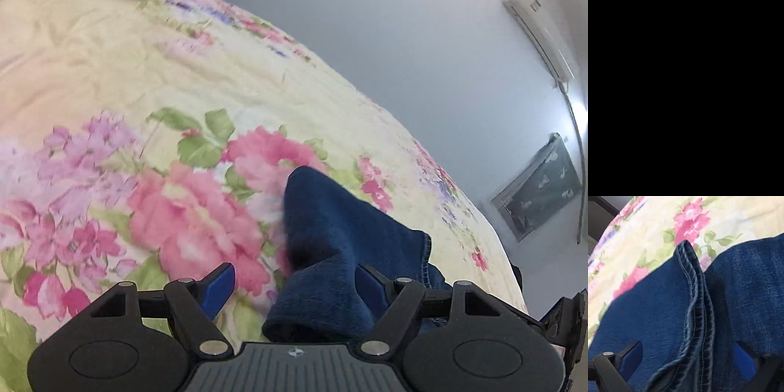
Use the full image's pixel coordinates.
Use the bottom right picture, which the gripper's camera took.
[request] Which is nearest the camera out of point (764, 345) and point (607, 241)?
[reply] Point (764, 345).
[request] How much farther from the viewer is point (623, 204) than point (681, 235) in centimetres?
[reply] Roughly 188.7 cm.
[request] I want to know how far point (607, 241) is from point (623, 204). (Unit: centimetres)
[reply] Roughly 181.6 cm.
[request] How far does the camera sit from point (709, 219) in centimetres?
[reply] Roughly 29.1 cm.
